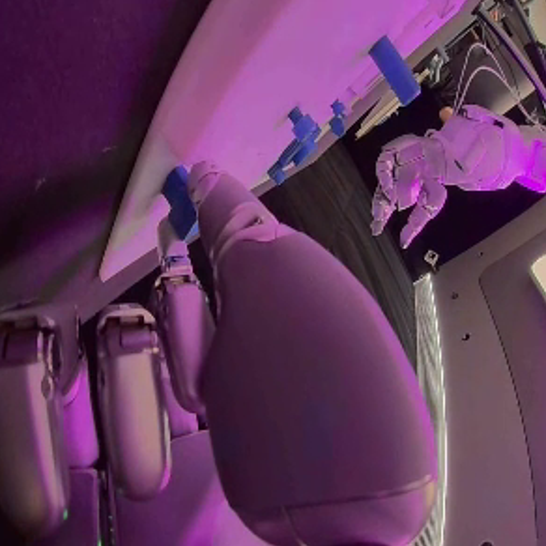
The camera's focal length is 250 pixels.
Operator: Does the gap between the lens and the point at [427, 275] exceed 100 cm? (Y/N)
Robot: Y.
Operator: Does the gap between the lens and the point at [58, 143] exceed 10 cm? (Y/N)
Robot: N.
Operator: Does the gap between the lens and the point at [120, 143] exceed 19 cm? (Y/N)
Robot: N.
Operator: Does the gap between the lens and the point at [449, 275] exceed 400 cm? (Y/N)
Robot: N.
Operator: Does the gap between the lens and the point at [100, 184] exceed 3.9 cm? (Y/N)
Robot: Y.
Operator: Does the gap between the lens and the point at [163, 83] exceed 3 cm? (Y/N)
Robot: Y.
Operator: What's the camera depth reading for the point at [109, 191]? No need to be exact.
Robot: 10 cm.
